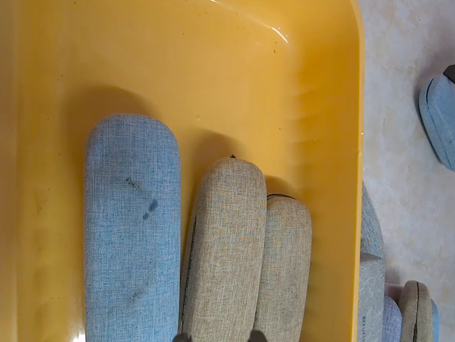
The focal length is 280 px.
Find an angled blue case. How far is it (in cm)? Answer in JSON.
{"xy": [133, 241], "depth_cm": 16.8}
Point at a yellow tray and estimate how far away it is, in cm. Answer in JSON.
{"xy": [216, 43], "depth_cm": 23.4}
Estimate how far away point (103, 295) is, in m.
0.163
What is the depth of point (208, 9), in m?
0.229
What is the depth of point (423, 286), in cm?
32.9
